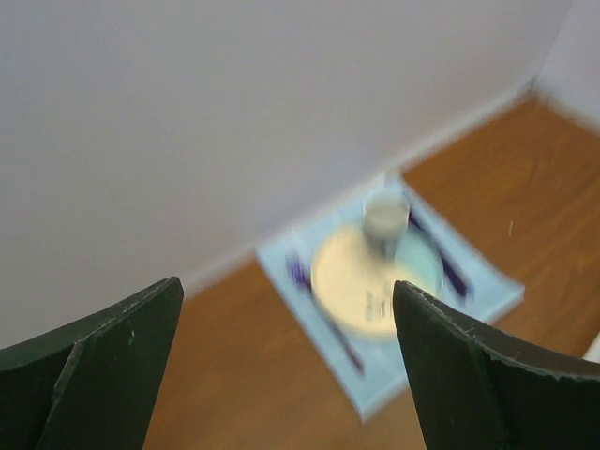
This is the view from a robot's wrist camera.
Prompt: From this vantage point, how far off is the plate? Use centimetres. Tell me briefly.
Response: 56.4 cm, roughly.

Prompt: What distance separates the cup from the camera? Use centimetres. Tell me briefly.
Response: About 53.9 cm.

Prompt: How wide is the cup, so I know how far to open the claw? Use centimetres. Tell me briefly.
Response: 6.4 cm

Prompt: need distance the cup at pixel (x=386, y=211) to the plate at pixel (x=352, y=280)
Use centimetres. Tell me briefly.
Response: Approximately 11.8 cm.

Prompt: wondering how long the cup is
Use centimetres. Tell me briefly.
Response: Maybe 10.0 cm.

